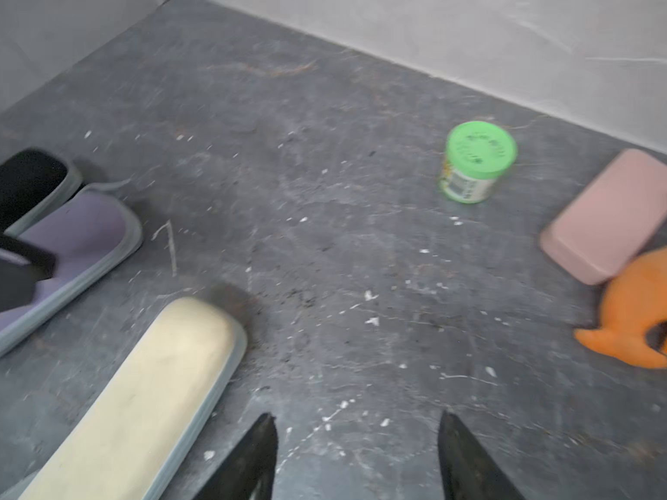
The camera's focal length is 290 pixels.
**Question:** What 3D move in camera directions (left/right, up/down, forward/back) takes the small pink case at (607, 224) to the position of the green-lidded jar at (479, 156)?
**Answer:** Left 0.122 m / up 0.066 m / forward 0.009 m

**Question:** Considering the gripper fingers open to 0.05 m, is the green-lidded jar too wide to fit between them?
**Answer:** Yes

